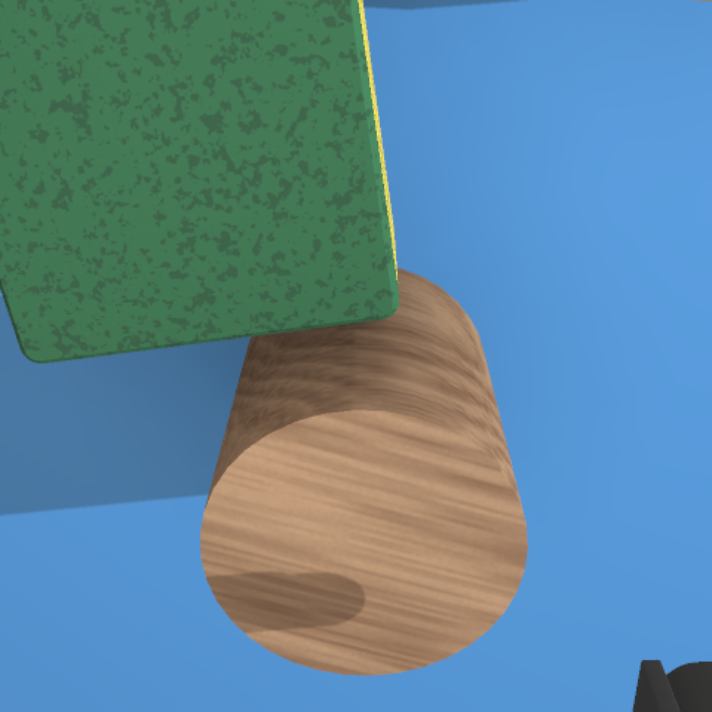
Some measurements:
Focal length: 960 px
Should the hand be moved left or right to match up with the sponge @ [166, 165]?
=> left
Please report the up or down distance, in the wrist camera image, between the gripper's pointing line and the sponge @ [166, 165]. (in millimetres)
=> up 55
Tell me the sideways offset of the surface at [515, 9] relative to the end effector. (in millimetres)
=> right 36
how far the cylinder @ [367, 493] from gripper fingers
(in millimetres) Leave out the unit.
=> 29
Determine, in the wrist camera frame, whether the TCP must shift up or down to point straight at the surface at [515, 9].
=> up
How much space is there between your fingertips and the surface at [238, 143] (millimetres)? Leave out the unit.
=> 73
Report the distance the sponge @ [166, 165] lies ahead of the fingertips along the gripper's heading. (in millimetres) Leave out the unit.
=> 44
What's the along-axis gap between the gripper tips and the surface at [515, 9] (millimetres)? Leave out the unit.
=> 79
